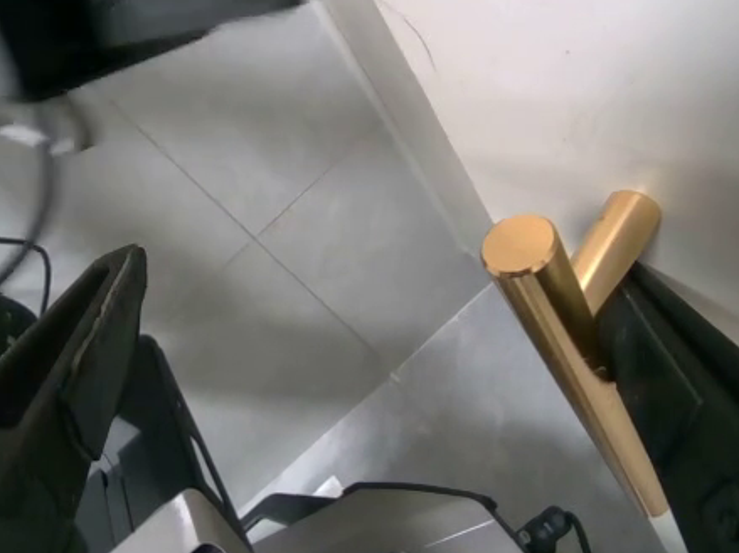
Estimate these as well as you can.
From where this photo was taken, how far away is the point at column 116, row 172? Answer: 0.517 m.
What's the z-distance of the point at column 180, row 291 from the camera? Answer: 0.640 m.
Which is the more distant of the point at column 120, row 167 and the point at column 315, row 325? Answer: The point at column 315, row 325.
From the camera's viewpoint, is the point at column 73, row 168 closer in than the point at column 239, row 310? Write 1 for yes and 0 for no. Answer: 1
Tell me the distance between the point at column 315, row 325 and the point at column 73, row 168. Answer: 0.381 m.
Let me know the depth of the point at column 66, row 175. Answer: 0.498 m.
How far are the point at column 120, row 167 and the point at column 239, row 310 from each other? Answer: 0.245 m.
how far the point at column 180, row 291 from the point at column 66, row 175 Answer: 0.193 m.
